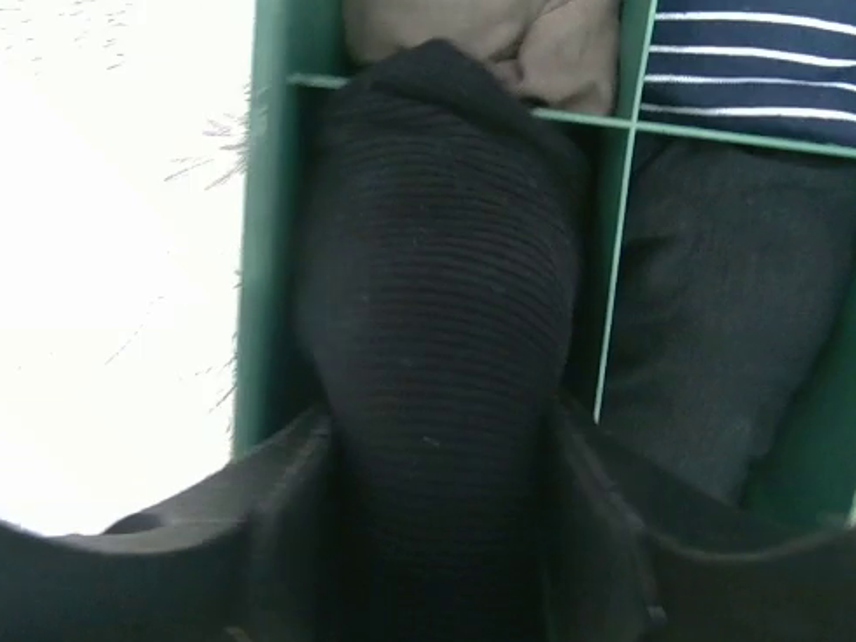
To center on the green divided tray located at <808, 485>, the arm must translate right.
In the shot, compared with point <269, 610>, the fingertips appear higher.
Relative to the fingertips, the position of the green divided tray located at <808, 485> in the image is lower.
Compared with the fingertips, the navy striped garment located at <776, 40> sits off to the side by 62 mm right.
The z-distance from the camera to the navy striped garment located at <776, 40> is 127 mm.
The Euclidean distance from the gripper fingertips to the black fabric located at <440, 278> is 49 mm.
